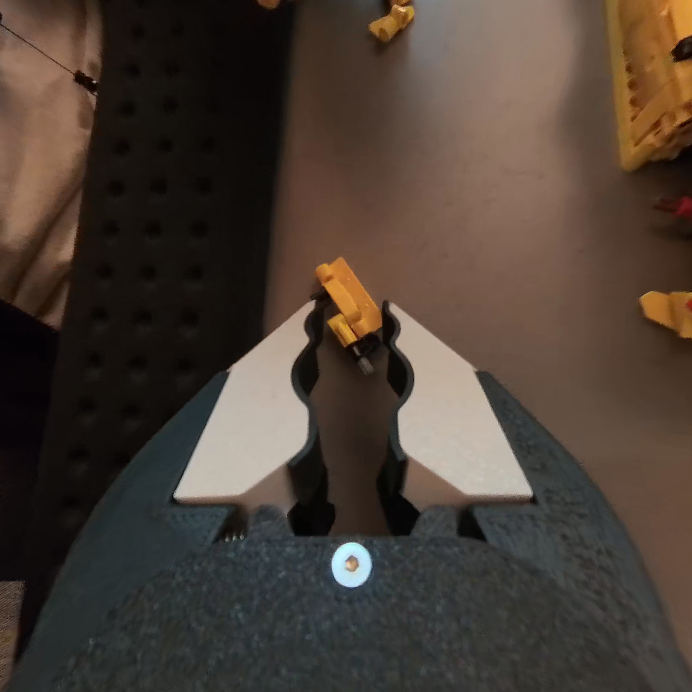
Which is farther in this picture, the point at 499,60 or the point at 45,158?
the point at 45,158

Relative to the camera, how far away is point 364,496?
14.8 centimetres

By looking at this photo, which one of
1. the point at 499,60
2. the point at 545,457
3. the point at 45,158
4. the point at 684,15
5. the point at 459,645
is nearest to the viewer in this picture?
the point at 459,645

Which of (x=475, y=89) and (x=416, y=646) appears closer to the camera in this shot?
(x=416, y=646)

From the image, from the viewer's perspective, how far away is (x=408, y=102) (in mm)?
163

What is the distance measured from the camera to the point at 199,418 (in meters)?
0.081

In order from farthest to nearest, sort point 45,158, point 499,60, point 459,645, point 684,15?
point 45,158 > point 499,60 > point 684,15 > point 459,645

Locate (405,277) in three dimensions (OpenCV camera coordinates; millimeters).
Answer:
(29, -33, 155)

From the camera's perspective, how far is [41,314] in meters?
0.230

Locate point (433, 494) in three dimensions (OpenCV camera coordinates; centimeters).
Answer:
(1.8, 3.0, 6.7)

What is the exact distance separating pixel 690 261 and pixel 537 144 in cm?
8.3

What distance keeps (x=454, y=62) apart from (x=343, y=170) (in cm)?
7.8

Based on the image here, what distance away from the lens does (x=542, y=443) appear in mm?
72

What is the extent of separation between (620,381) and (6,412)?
0.308 metres

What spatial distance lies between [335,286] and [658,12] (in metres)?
0.153

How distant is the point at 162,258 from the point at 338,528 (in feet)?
0.491

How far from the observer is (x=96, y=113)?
17.3 cm

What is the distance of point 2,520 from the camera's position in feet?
0.655

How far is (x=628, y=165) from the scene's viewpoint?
13.7cm

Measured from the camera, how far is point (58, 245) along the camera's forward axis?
0.211 metres

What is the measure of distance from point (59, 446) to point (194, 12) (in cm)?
22.6

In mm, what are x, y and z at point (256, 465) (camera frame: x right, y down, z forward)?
(-18, 25, 70)

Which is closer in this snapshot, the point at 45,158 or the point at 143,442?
the point at 143,442
